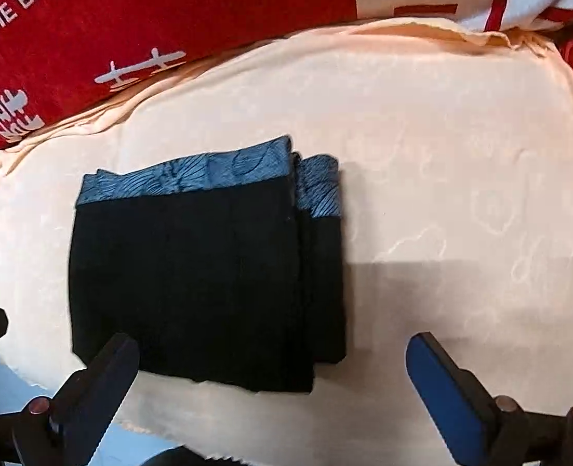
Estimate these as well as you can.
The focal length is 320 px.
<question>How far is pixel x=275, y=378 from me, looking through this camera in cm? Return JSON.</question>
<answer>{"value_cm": 20.9}</answer>
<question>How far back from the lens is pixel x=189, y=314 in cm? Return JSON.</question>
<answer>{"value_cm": 24.2}</answer>
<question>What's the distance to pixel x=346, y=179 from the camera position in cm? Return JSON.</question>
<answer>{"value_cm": 29.6}</answer>
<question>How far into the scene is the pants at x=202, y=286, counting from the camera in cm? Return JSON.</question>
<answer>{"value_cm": 24.2}</answer>
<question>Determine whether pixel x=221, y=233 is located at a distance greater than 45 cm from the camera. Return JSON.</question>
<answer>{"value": false}</answer>
